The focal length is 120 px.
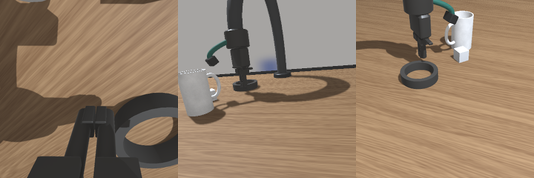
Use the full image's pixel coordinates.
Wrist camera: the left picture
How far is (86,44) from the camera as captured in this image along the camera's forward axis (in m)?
0.11

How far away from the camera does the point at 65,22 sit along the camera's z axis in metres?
0.10

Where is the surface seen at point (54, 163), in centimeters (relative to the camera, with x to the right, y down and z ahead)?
(-1.7, 3.8, 6.9)

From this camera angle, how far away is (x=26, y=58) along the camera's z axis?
122 millimetres

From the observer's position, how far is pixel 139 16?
0.288 feet

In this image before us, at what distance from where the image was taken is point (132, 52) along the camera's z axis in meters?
0.10

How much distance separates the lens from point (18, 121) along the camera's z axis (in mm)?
169

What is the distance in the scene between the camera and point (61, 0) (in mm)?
93

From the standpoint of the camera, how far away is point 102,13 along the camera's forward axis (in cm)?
9.2

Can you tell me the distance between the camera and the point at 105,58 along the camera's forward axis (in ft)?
0.36

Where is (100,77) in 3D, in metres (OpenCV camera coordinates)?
(0.012, -0.012, 0.120)

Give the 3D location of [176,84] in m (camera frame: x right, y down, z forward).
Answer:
(0.088, -0.005, 0.111)
